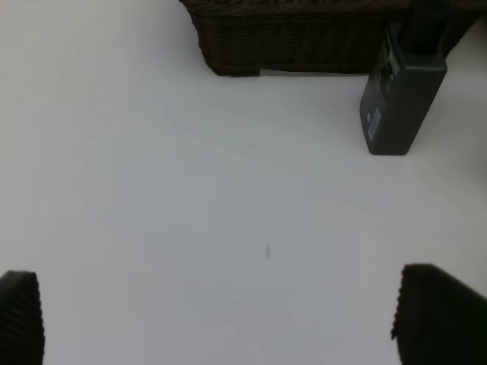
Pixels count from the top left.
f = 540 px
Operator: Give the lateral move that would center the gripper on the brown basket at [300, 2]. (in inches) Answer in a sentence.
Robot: Compared with the fingertips, the brown basket at [300, 2] sits off to the side by 3.1 in right.
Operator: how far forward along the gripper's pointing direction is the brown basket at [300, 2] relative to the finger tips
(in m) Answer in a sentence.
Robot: In the pointing direction, the distance still to close between the jaws and the brown basket at [300, 2] is 0.366 m.
